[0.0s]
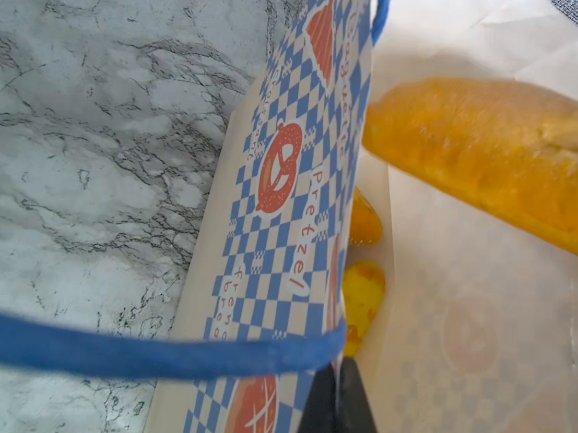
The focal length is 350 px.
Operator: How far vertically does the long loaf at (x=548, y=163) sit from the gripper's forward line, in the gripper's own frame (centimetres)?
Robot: 2.7 cm up
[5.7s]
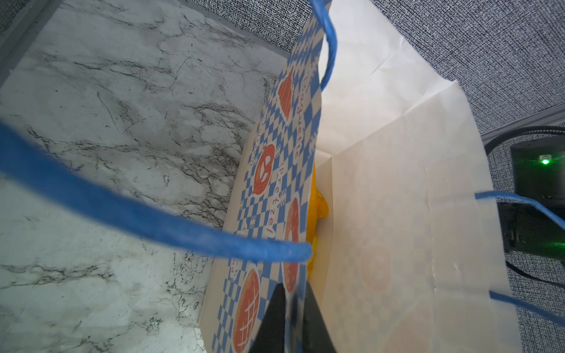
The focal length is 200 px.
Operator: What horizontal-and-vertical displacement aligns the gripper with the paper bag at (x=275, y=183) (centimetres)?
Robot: 0.6 cm to the left, 3.5 cm up
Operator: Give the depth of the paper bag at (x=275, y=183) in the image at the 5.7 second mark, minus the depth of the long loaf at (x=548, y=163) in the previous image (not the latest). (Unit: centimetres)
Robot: -3.4 cm
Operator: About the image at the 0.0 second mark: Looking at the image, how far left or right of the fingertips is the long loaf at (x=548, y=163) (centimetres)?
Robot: 9.4 cm to the right
